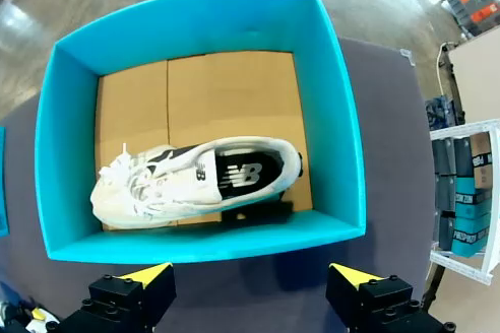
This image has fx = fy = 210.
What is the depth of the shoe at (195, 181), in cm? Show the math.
Actual size ≈ 7.1 cm
Edges: (192, 146), (199, 215)
Apparent size = √((199 − 192)² + (215 − 146)²) = 69 px
Depth = focal length × actual size / apparent size = 210 × 7.1 / 69 = 21.6 cm
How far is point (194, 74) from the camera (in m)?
0.30
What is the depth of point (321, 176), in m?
0.28
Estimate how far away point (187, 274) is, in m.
0.32
